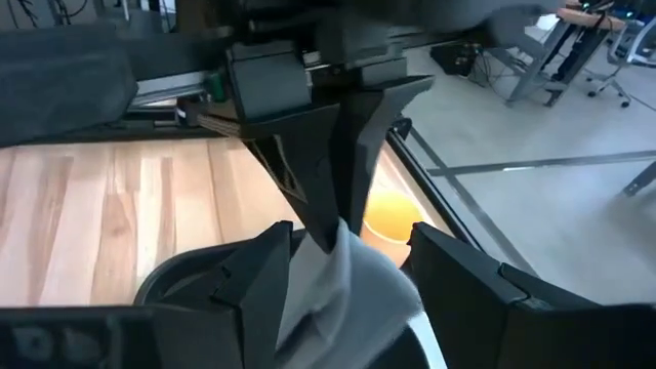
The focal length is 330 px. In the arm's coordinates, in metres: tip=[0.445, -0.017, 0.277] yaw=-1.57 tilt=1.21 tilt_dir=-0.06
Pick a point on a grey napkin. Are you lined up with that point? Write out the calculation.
Grey napkin: at (354, 301)
Going straight down, the gripper lands at: (343, 281)
Gap right in the image: about 0.005 m
Gap up in the image: about -0.006 m
Image right, in the arm's axes = (cos(yaw), sin(yaw)) = (cos(-1.57), sin(-1.57)) = (0.001, -1.000)
Image up, in the arm's axes = (-sin(yaw), cos(yaw)) = (1.000, 0.001)
Move = gap right * image right + gap up * image up = 0.005 * (0.001, -1.000) + (-0.006) * (1.000, 0.001) = (-0.006, -0.005) m
Target = tip + move = (0.445, -0.017) + (-0.006, -0.005) = (0.439, -0.022) m
Length of the move = sqrt((-0.006)^2 + (-0.005)^2) = 0.008 m
Lined up (within 0.02 m)? 0.008 < 0.02, so yes
